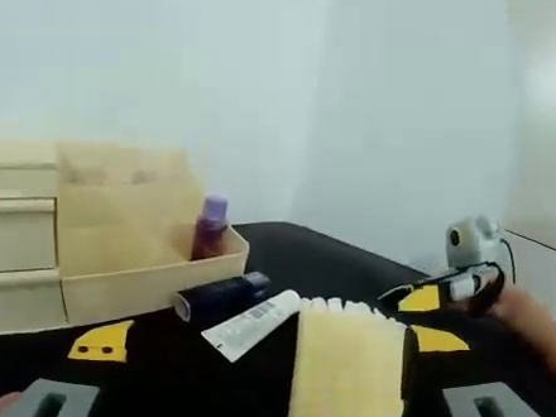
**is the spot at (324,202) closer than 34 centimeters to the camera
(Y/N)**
N

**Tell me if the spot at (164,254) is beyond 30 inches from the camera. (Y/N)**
N

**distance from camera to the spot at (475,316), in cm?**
27.9 centimeters

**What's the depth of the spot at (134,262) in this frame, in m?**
0.273 meters

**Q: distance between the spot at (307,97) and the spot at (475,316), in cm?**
60.8 centimeters

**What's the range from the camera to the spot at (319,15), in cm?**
58.4 centimeters

